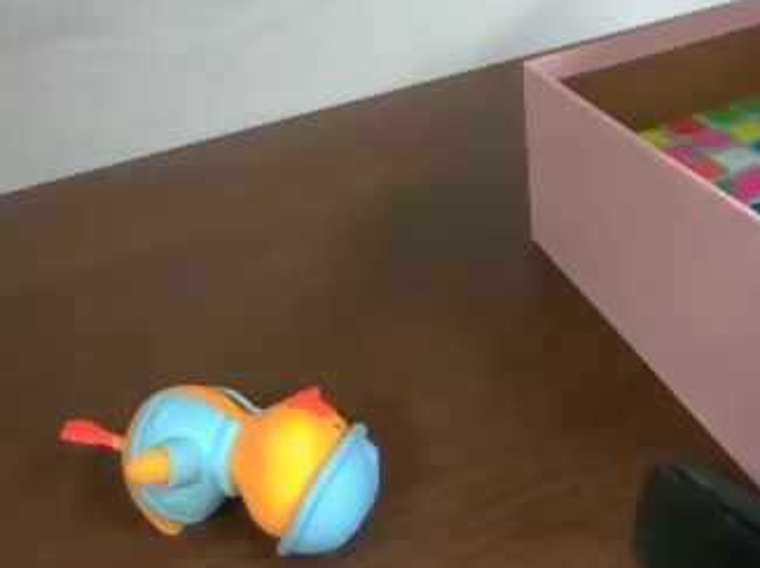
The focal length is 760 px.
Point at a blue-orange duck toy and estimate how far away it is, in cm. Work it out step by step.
Position in the image: (211, 449)
Edge pixels: (125, 470), (377, 470)
Span in the image = 377 - 125 = 252 px
True span ~ 9.3 cm
Depth = focal length * true span / span in the image = 760 * 9.3 / 252 = 28.0 cm
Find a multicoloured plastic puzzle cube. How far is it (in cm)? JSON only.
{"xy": [756, 148], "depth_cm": 34.0}
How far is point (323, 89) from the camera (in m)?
0.627
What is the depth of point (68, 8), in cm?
56.9
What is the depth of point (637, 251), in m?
0.304
